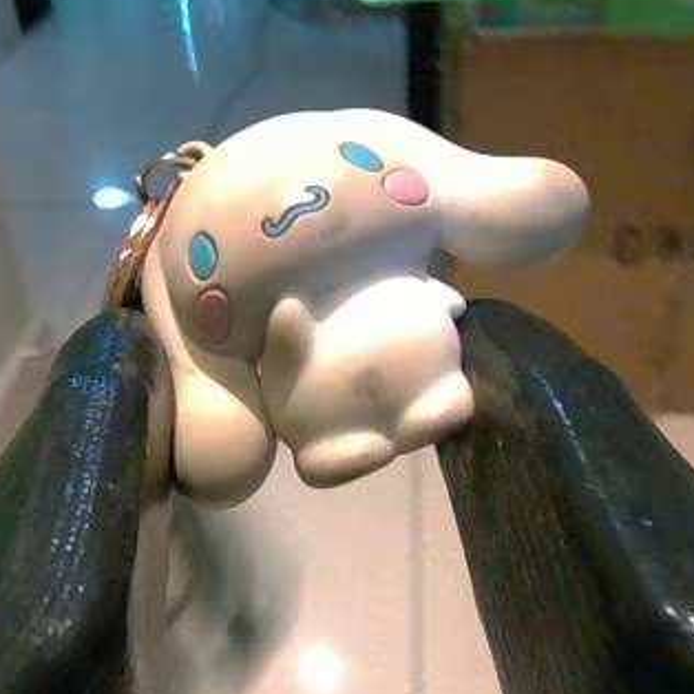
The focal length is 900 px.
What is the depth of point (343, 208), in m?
0.093
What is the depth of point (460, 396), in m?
0.087
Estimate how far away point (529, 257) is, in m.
0.101
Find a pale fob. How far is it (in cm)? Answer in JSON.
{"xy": [295, 301], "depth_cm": 9.1}
